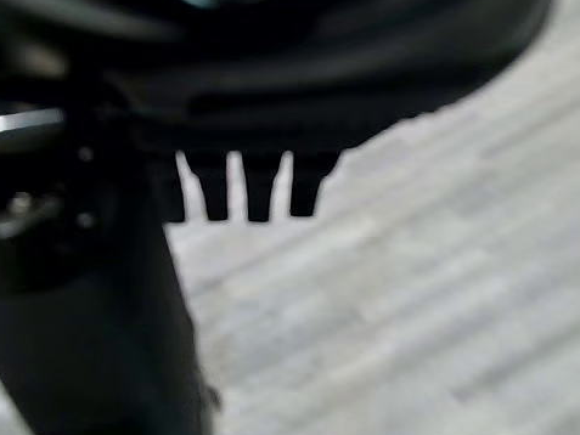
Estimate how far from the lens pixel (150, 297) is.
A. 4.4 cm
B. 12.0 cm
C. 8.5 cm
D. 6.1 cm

D

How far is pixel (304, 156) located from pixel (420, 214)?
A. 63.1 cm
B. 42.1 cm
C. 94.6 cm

A

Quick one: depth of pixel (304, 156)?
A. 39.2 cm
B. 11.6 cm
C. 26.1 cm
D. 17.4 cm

B

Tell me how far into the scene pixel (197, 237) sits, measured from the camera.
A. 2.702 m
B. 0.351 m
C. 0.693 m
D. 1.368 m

C

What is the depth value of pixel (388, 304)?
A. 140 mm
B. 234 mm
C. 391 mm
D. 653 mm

D

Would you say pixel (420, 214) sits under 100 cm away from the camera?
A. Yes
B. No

A

